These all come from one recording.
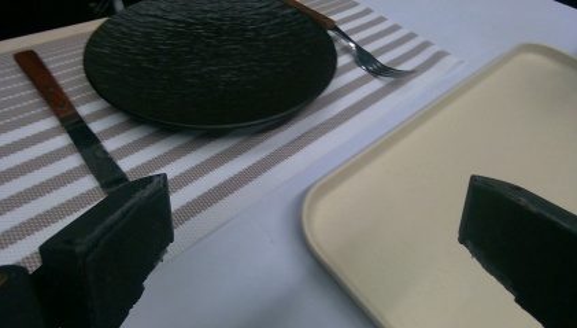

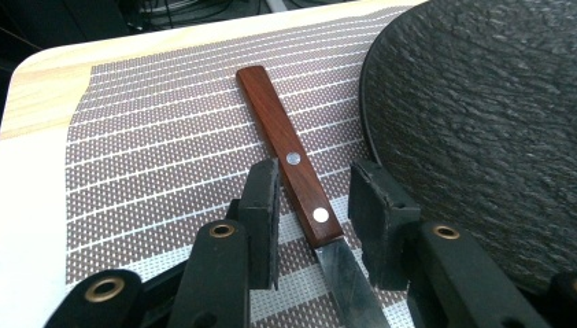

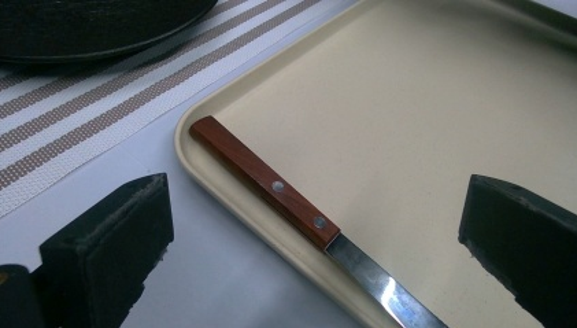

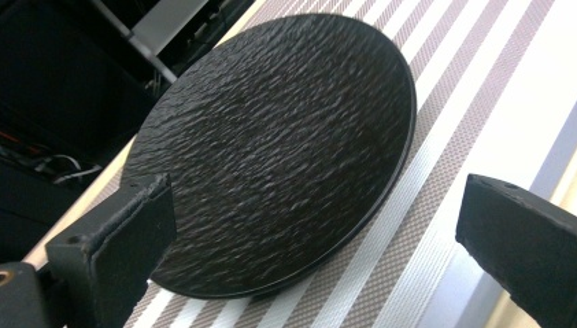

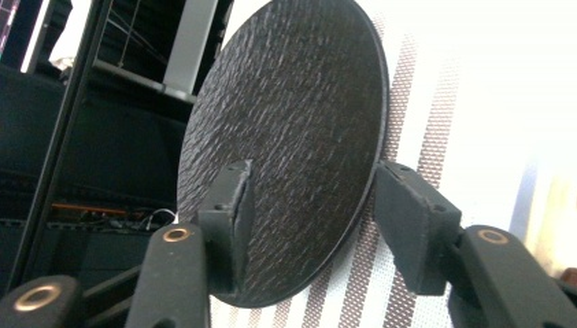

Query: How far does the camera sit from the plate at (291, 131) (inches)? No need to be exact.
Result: Estimated at 8 inches.
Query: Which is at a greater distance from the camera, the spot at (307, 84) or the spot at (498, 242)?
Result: The farther one is the spot at (307, 84).
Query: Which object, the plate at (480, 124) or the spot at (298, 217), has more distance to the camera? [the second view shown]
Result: The farther one is the plate at (480, 124).
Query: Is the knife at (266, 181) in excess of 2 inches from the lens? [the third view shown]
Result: yes
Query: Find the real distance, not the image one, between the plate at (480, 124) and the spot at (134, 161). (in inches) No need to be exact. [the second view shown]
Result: Approximately 6 inches.
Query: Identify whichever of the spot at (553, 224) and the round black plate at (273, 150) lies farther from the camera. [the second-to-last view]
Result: The round black plate at (273, 150), by depth.
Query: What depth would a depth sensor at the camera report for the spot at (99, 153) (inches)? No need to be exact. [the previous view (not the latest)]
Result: It's 50 inches away.
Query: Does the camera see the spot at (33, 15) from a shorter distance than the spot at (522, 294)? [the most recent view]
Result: no
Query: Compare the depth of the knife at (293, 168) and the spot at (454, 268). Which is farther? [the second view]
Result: The knife at (293, 168) is further away.
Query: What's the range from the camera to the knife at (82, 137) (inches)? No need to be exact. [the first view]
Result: That's 8 inches.
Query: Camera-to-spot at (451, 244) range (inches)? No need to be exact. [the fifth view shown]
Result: That's 3 inches.
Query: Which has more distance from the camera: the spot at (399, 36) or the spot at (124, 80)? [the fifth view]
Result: The spot at (124, 80) is further away.
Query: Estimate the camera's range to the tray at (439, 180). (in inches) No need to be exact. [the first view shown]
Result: Roughly 8 inches.
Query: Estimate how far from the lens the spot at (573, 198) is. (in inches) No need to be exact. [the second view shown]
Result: That's 5 inches.
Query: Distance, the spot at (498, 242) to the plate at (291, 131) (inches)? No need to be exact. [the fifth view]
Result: Straight line: 6 inches.
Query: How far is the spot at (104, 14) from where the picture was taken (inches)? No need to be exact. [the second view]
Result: I'd estimate 34 inches.
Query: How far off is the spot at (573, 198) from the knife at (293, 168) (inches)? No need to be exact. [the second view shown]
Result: ~5 inches
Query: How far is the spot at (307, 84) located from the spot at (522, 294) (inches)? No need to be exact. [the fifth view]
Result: About 6 inches apart.
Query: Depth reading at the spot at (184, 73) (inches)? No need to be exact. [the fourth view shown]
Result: Roughly 10 inches.
